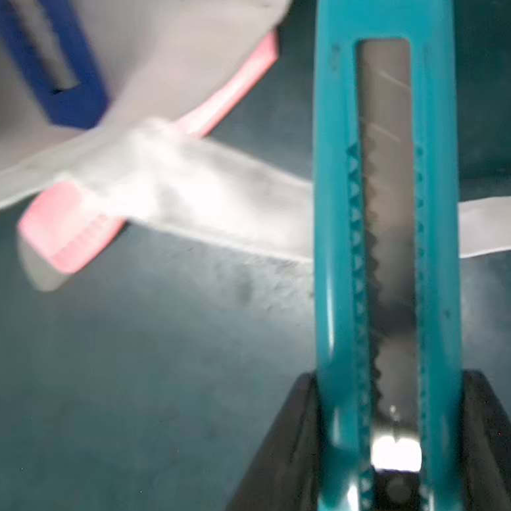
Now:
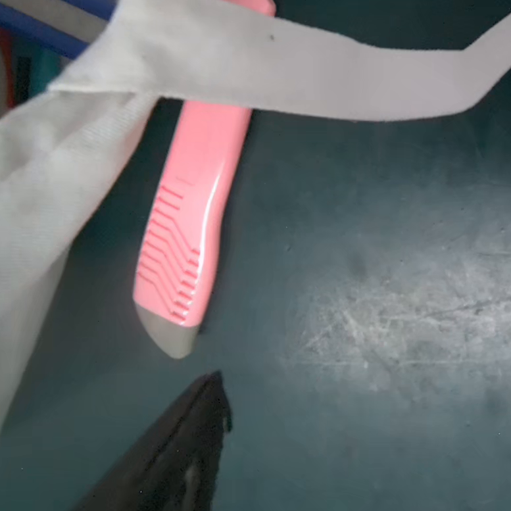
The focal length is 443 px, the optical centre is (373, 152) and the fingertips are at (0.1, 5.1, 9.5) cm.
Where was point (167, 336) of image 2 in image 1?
[40, 272]
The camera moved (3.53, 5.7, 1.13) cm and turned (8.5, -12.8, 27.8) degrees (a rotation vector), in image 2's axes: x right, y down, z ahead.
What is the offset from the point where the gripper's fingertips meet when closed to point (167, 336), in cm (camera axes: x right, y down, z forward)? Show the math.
In image 1: (40, 272)
Lens distortion: small
With the camera's turn undone = (40, 272) rotated by (-8.5, 12.8, -27.8) degrees = (255, 442)
Shift in y = 442 - 336 = 106 px
Pixels from centre = 442 - 152 = 290 px
Depth = (focal length * move down - pixels from centre * move ahead) / shift = (443 * 5.7 - 290 * 1.13) / 106 = (2525.1 - 327.7) / 106 = 2197.4 / 106 = 20.7 cm
Right of the camera ≈ -9.7 cm
Down from the camera ≈ 8.1 cm
From the fingertips = (right, down, depth) - fingertips = (-9.7, 8.1, 20.7) - (0.1, 5.1, 9.5) = (-9.8, 3.0, 11.2) cm
Between the fingers? no
